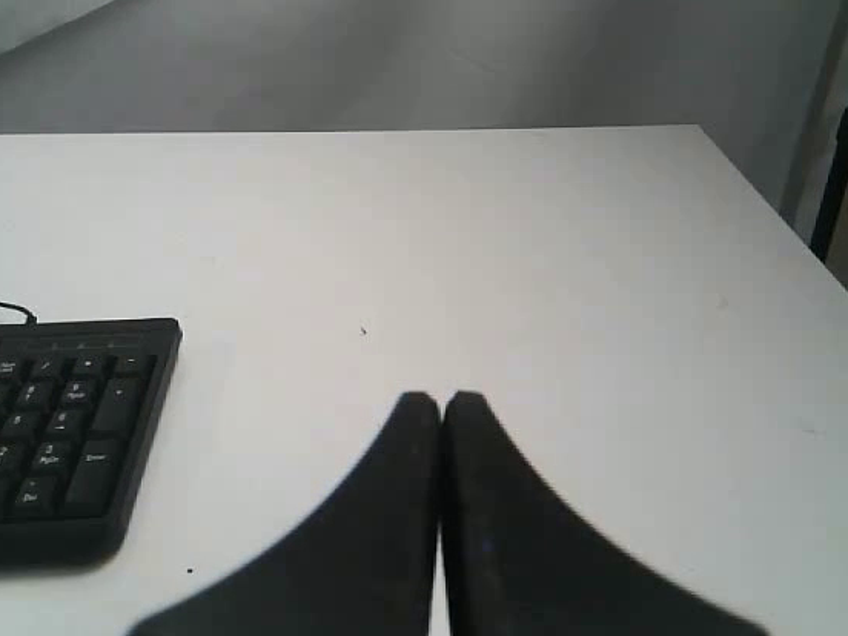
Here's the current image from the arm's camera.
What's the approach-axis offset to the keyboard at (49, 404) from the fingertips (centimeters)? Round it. 21 cm
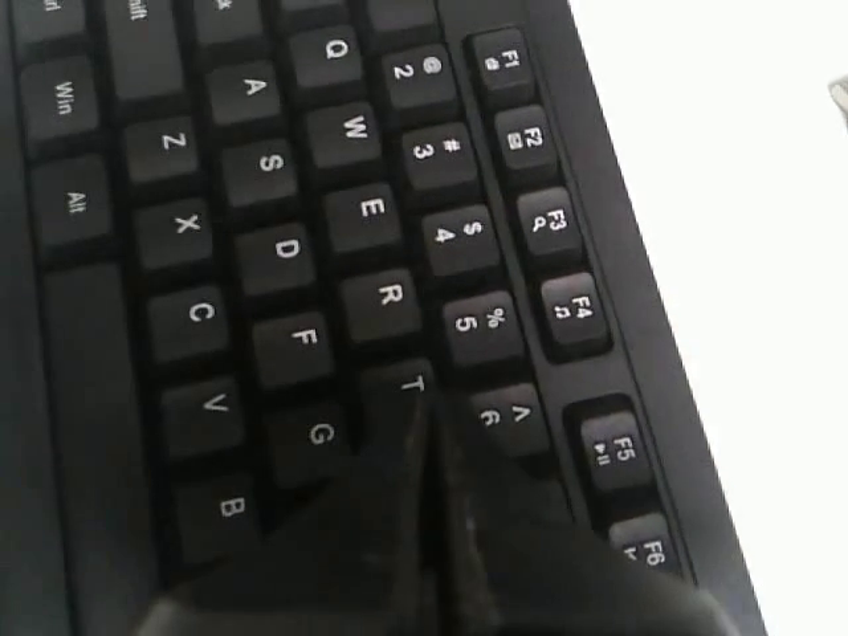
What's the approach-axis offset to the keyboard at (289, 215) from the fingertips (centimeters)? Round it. 3 cm
